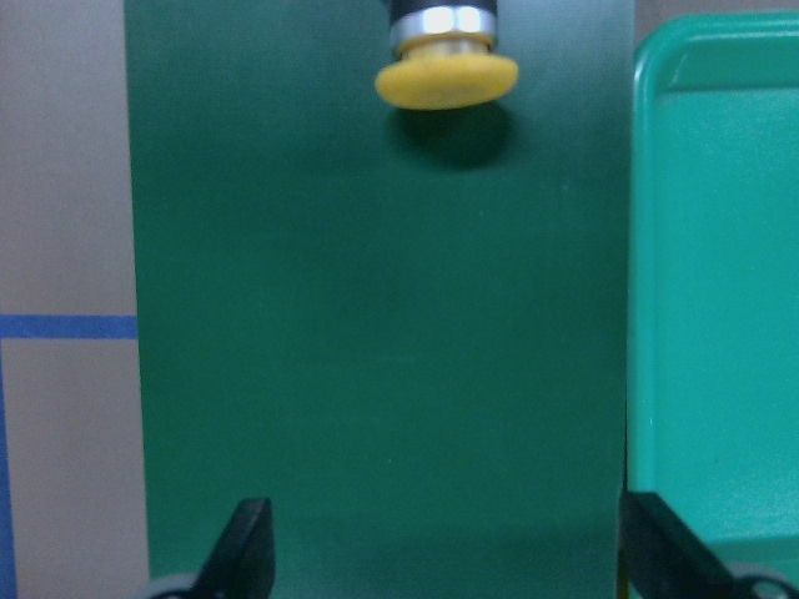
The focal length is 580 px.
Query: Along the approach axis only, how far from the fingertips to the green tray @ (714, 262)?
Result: 97 mm
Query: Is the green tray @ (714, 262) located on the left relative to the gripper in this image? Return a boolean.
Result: false
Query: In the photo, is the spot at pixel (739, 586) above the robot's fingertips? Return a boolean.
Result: false
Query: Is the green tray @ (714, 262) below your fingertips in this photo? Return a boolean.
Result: false
